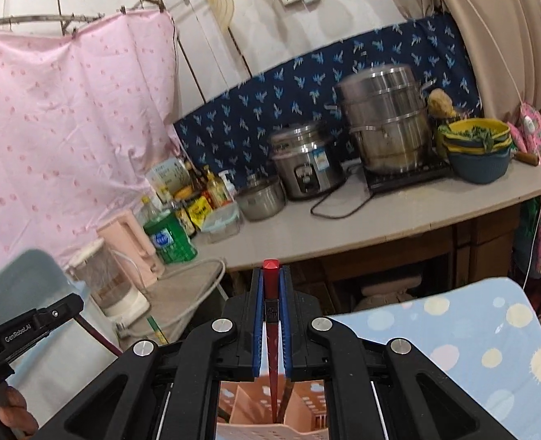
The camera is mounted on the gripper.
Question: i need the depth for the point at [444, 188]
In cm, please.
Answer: 60.5 cm

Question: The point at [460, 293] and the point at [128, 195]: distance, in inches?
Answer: 42.6 in

